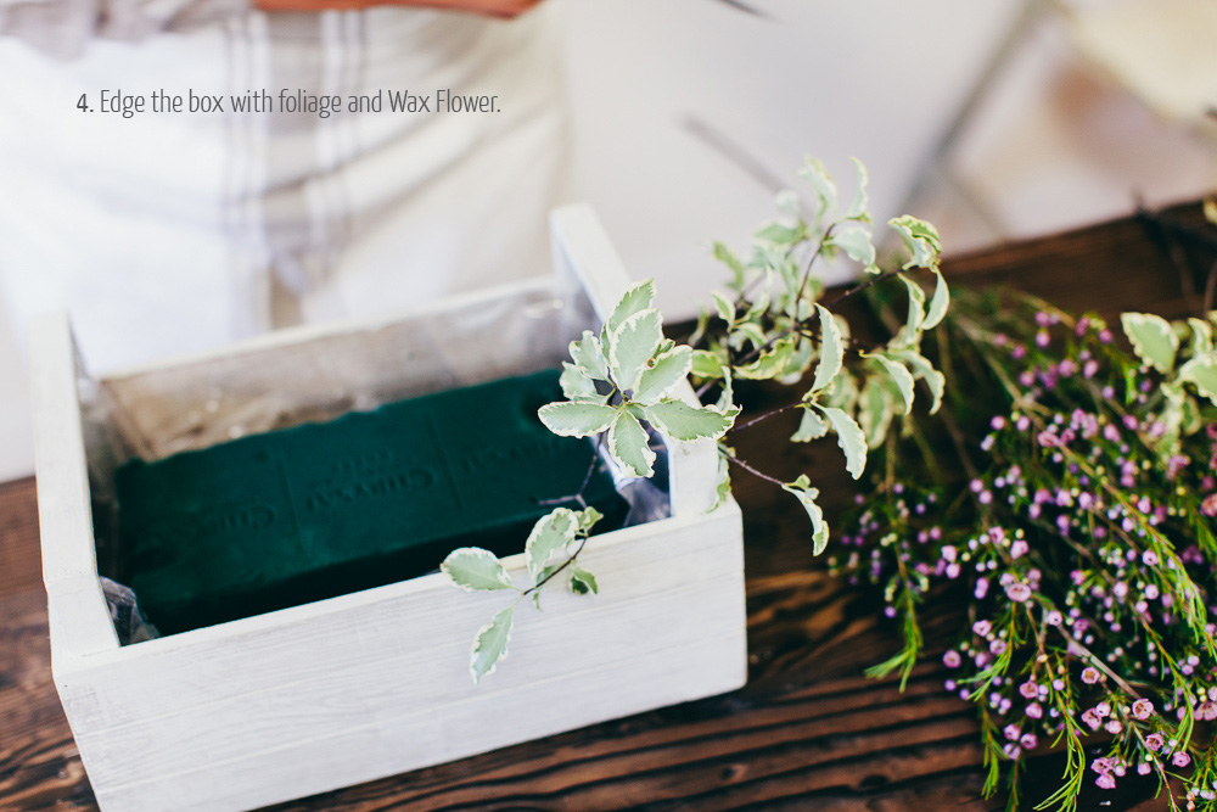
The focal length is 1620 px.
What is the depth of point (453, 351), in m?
0.834
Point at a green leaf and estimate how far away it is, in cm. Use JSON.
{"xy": [688, 420], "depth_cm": 64.3}
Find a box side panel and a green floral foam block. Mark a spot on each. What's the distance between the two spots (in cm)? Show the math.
Box side panel: at (338, 370), depth ≈ 82.0 cm
Green floral foam block: at (347, 503), depth ≈ 74.4 cm
Gap across the image ≈ 6.5 cm
Depth gap = 82.0 − 74.4 = 7.6 cm
Distance = √(gap across the image² + depth gap²) = √(6.5² + 7.6²) = 10.0 cm
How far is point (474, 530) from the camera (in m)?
0.721
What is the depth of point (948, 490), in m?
0.842
